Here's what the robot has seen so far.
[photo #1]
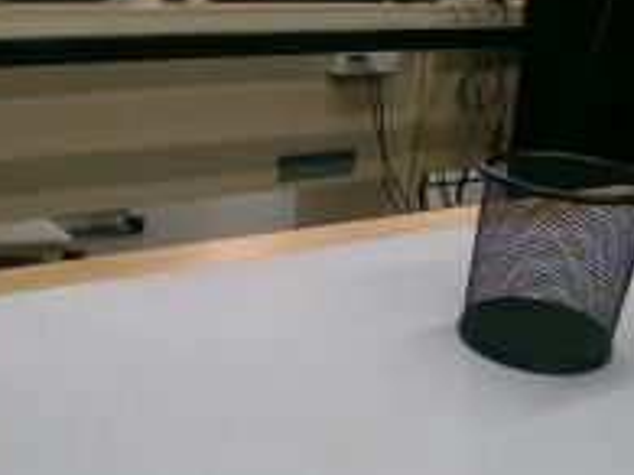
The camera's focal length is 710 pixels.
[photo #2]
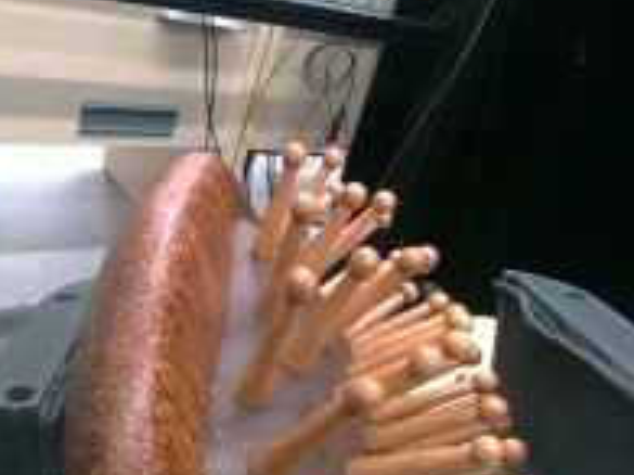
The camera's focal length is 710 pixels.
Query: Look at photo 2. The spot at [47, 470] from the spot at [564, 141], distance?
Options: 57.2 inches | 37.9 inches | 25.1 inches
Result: 57.2 inches
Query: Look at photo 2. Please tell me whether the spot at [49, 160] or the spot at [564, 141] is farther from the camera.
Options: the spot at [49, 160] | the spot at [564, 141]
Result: the spot at [49, 160]
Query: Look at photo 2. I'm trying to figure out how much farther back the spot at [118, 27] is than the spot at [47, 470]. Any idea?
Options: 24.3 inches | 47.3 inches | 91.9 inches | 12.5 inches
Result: 47.3 inches
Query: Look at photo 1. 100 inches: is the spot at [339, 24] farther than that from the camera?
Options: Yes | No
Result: No
